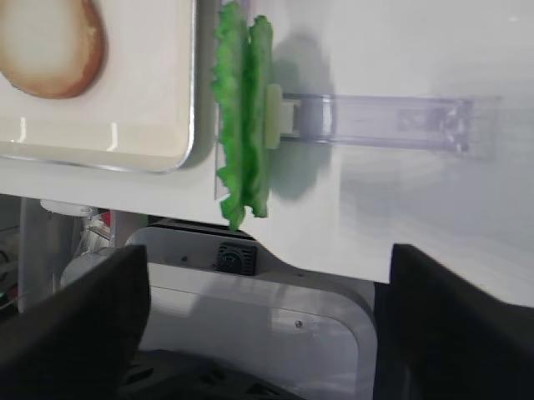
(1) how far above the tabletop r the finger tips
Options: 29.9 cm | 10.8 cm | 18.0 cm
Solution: 18.0 cm
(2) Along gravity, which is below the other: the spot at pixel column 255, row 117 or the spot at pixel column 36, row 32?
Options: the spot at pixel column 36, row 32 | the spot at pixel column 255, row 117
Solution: the spot at pixel column 36, row 32
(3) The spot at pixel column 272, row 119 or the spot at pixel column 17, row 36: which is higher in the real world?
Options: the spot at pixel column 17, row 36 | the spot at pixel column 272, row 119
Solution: the spot at pixel column 272, row 119
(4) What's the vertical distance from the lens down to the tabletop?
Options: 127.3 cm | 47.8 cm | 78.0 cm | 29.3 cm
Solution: 29.3 cm
